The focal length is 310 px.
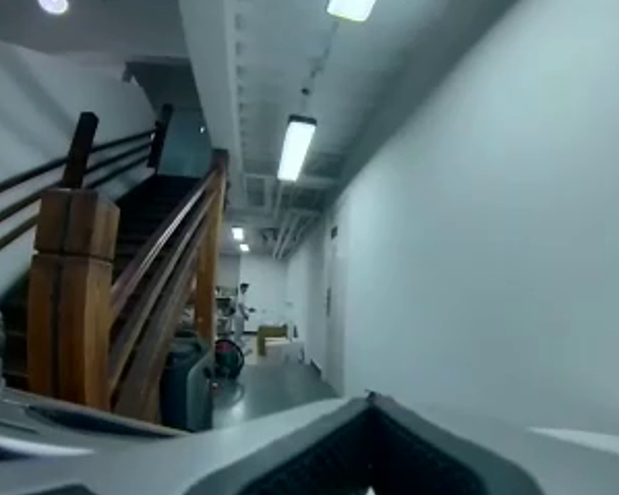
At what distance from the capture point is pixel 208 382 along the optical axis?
2.123 meters

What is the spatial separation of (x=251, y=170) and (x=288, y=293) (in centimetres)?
230.2

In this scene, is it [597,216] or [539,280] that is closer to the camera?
[597,216]

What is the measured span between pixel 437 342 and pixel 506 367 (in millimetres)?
437

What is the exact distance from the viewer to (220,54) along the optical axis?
1618 mm

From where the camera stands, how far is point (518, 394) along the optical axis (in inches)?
30.83

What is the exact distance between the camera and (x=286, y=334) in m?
5.112

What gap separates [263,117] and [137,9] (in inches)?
124.69

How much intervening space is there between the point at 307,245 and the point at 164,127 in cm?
280.7

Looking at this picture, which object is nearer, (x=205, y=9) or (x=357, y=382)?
(x=205, y=9)

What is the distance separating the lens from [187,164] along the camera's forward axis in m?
4.952

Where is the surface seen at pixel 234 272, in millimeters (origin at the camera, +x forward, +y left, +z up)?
(5060, 1192, -394)

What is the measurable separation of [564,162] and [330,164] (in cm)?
285.9

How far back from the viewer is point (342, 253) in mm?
3033

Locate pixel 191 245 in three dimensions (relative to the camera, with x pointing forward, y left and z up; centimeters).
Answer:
(210.0, 78.9, 1.3)

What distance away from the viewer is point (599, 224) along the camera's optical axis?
0.565m

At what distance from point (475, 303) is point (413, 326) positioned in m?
0.531

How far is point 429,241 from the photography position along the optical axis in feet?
4.656

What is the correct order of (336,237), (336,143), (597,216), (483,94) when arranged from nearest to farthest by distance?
(597,216)
(483,94)
(336,143)
(336,237)

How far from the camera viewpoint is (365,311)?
89.64 inches

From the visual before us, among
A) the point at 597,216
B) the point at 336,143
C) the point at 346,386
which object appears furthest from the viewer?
the point at 336,143

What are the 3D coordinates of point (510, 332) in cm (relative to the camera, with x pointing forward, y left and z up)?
(85.6, -63.6, -28.2)

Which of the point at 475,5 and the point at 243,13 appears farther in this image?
the point at 243,13
